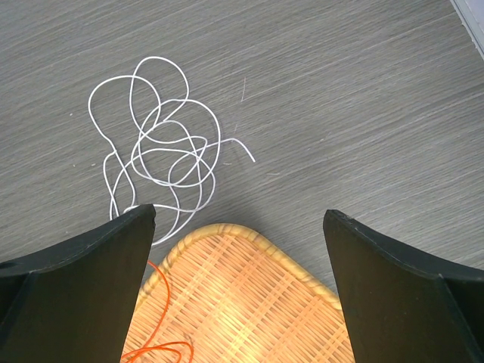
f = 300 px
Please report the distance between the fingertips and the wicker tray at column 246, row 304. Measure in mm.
155
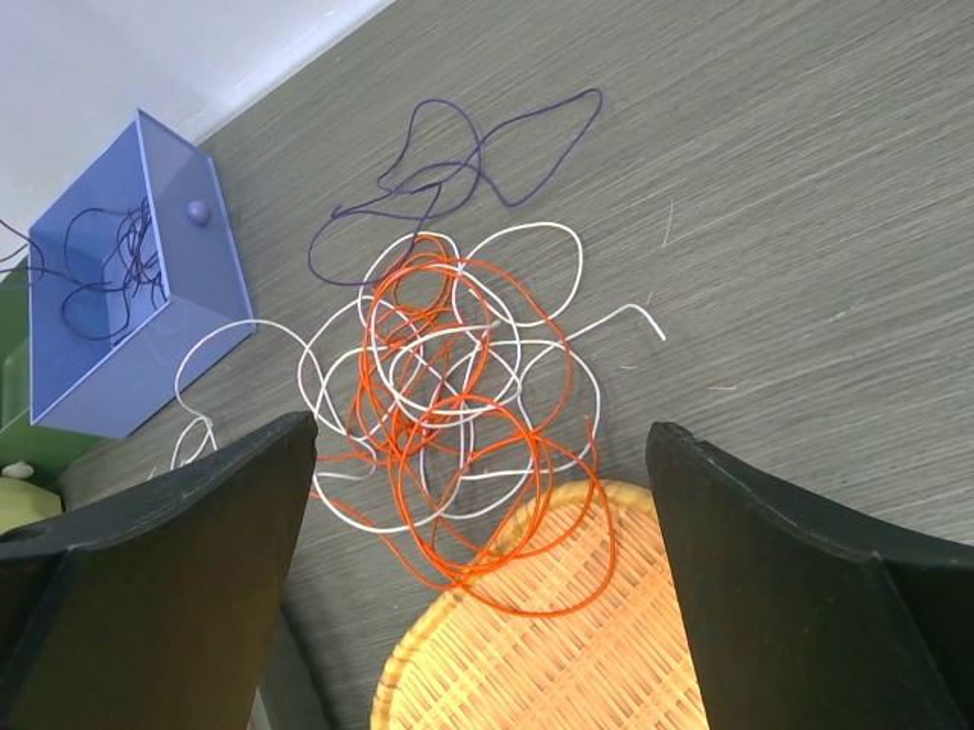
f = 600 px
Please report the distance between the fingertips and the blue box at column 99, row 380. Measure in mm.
398
